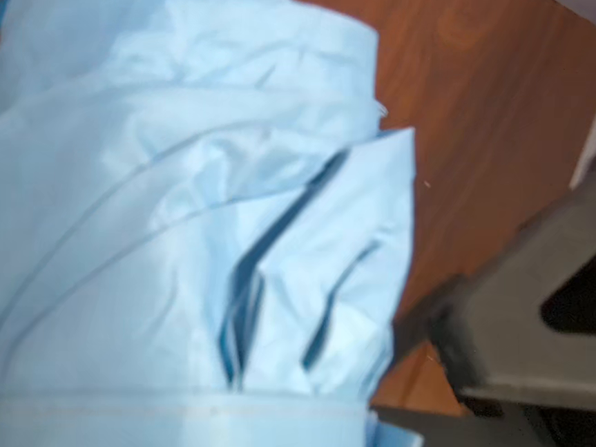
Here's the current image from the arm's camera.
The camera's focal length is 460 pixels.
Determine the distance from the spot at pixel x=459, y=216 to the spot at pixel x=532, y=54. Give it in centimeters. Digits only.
21
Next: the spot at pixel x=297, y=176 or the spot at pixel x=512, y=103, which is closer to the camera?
spot at pixel x=297, y=176
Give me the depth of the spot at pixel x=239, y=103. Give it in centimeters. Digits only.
7
